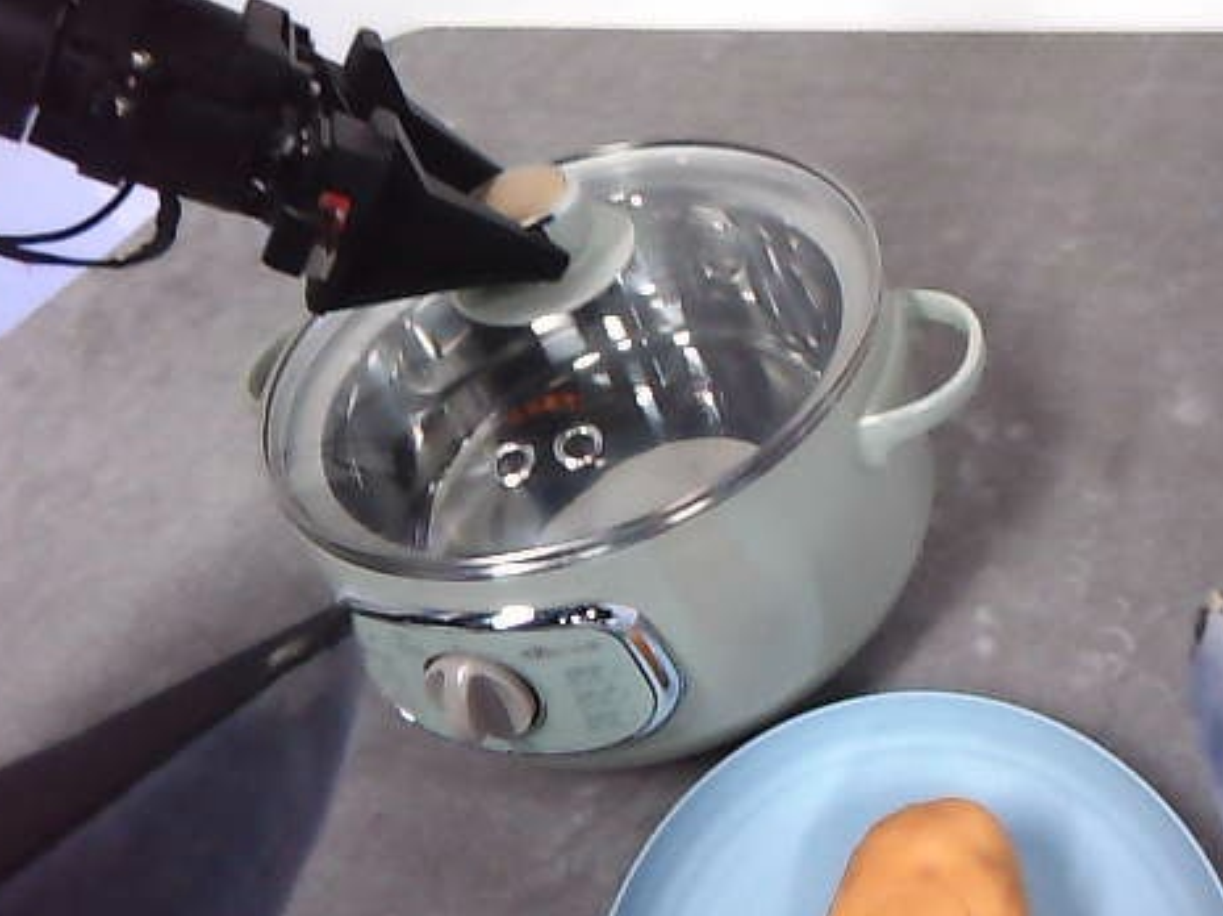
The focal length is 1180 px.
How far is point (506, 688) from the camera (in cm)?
38.4
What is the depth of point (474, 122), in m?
0.891
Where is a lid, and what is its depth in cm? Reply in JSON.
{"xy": [453, 438], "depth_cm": 51.3}
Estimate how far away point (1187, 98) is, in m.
0.702
